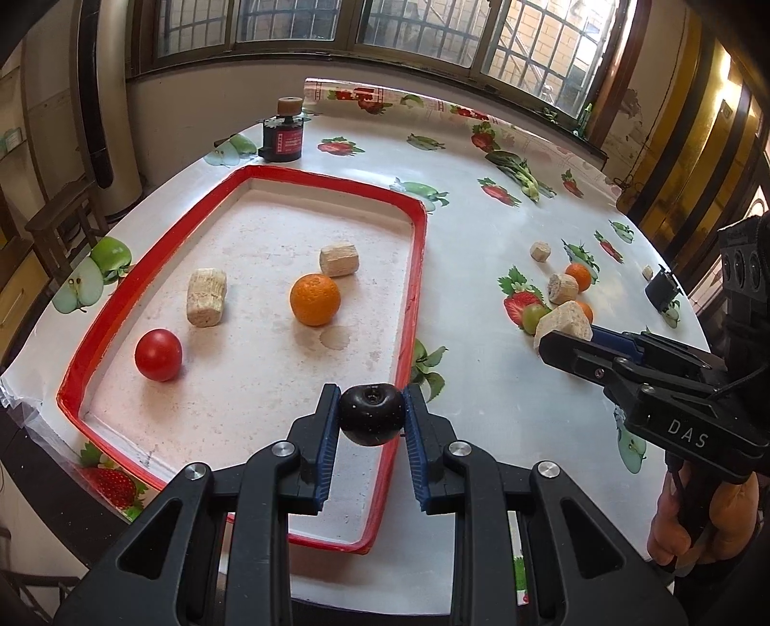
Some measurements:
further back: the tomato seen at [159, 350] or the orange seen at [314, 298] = the orange
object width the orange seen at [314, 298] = 1.3 inches
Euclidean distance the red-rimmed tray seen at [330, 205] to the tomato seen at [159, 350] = 8.9 inches
